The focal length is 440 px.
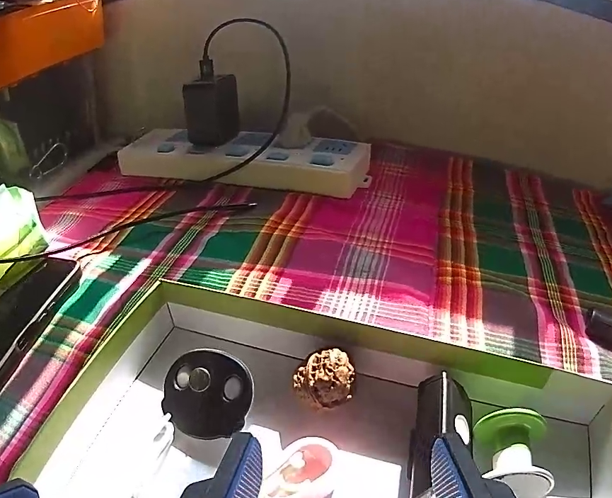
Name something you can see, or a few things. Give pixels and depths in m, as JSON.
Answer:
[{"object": "white power strip", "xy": [299, 173], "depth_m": 0.372}]

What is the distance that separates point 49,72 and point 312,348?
1.519ft

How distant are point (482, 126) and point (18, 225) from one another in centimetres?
45.4

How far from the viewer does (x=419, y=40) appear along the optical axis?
0.409 meters

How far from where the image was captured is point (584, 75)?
14.19 inches

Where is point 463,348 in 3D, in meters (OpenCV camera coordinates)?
(0.070, 0.042, 0.180)

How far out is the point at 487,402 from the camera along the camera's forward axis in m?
0.190

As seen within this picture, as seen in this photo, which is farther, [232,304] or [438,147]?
[438,147]

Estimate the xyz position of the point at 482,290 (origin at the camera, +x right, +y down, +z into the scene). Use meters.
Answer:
(0.115, 0.024, 0.266)

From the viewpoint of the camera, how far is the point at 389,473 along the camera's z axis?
0.166m

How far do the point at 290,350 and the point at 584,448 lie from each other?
0.160 m

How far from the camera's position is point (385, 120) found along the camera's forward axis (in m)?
0.469

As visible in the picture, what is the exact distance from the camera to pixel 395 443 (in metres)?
0.178

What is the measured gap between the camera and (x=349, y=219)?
0.343 m

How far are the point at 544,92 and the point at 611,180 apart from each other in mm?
127

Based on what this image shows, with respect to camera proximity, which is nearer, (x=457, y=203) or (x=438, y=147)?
(x=457, y=203)

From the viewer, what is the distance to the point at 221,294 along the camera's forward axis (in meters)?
0.214

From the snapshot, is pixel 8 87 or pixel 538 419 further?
pixel 8 87
